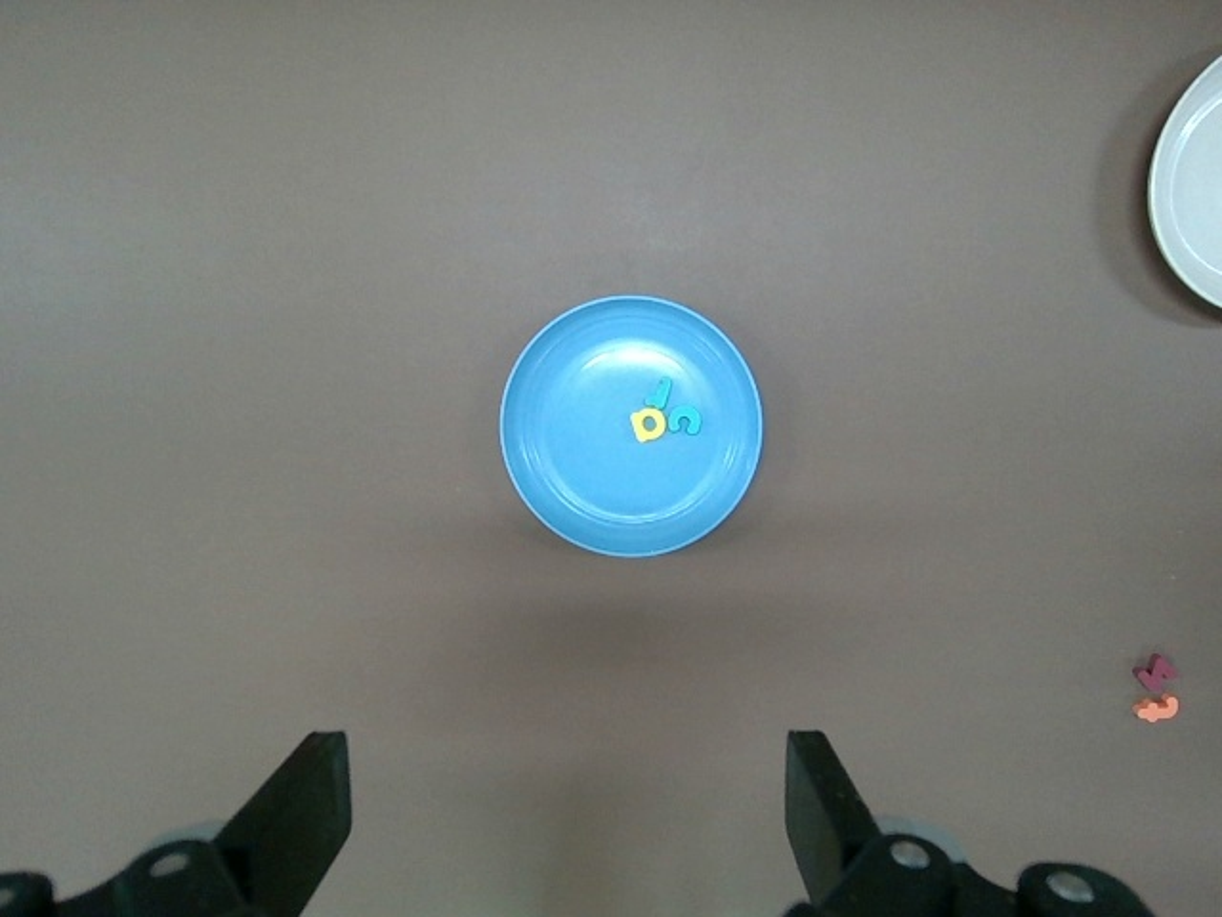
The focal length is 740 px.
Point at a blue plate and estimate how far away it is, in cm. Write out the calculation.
Location: (631, 409)
Endpoints: (501, 426), (760, 426)
Size in the image = 760 − 501 = 259 px
True size ≈ 19.5 cm
Depth = focal length × true size ÷ size in the image = 740 × 19.5 ÷ 259 = 55.7 cm
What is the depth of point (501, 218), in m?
0.56
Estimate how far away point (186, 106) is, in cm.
56.1
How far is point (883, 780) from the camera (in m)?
0.61
